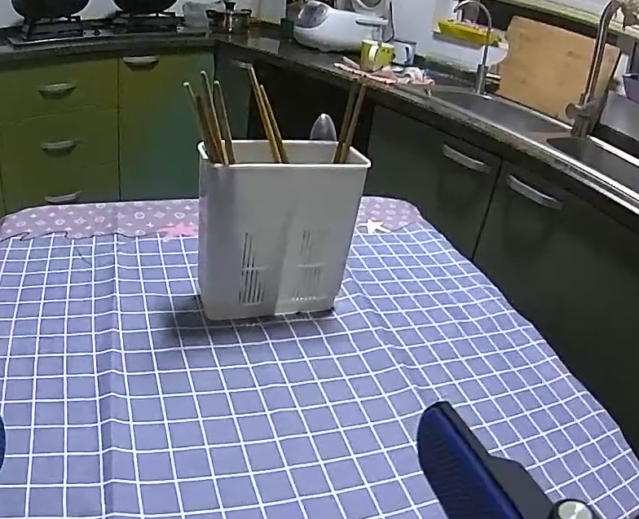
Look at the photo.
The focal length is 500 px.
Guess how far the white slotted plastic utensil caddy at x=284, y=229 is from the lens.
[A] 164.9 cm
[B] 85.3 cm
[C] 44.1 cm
[C] 44.1 cm

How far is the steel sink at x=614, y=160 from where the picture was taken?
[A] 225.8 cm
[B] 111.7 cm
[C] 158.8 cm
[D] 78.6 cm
[B] 111.7 cm

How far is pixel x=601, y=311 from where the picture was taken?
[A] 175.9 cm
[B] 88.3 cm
[B] 88.3 cm

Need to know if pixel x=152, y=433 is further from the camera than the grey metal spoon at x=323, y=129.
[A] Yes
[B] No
[B] No

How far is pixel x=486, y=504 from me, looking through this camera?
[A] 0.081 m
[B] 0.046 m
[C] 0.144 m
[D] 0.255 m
[A] 0.081 m

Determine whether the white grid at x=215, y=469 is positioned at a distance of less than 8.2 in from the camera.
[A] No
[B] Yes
[A] No

